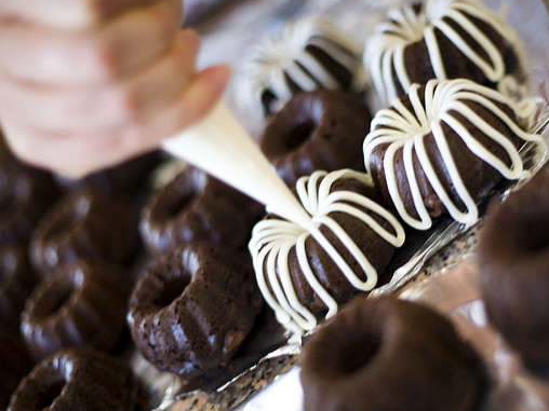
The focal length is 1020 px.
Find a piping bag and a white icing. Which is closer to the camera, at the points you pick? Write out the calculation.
Piping bag: at (236, 162), depth ≈ 55.5 cm
White icing: at (430, 120), depth ≈ 62.7 cm
Compare the depths: 55.5 < 62.7
Closer to the camera: piping bag
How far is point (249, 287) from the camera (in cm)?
67.0
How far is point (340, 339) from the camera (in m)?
0.528
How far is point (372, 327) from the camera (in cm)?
52.8
